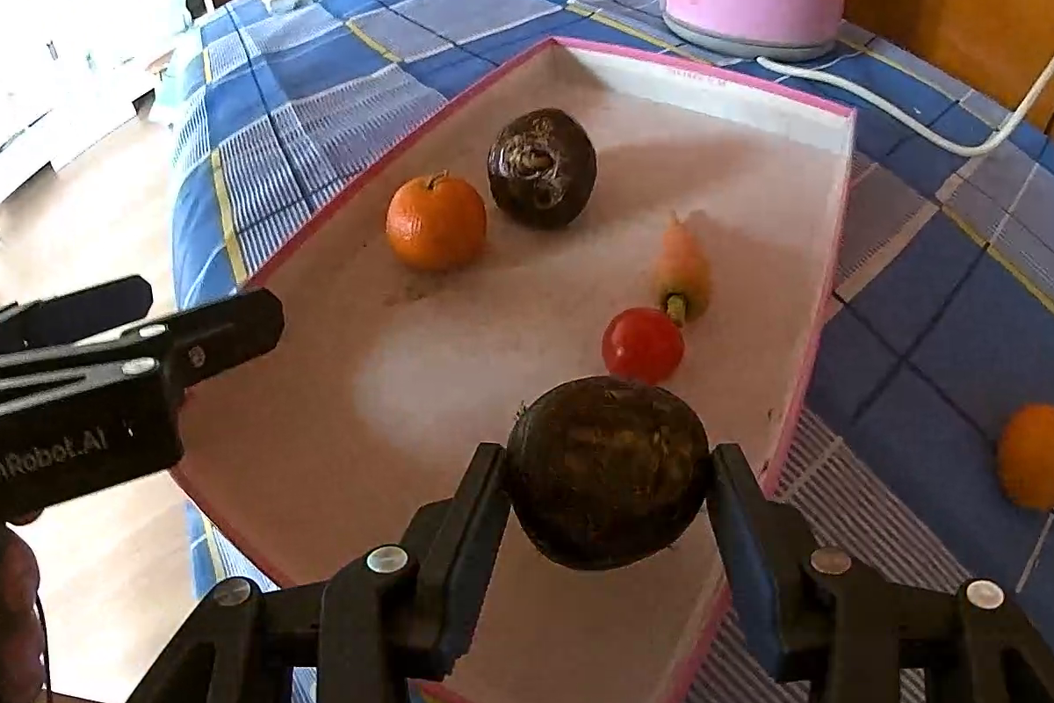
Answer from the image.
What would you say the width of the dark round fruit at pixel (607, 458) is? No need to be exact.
Roughly 4cm

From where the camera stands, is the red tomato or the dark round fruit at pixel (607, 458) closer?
The dark round fruit

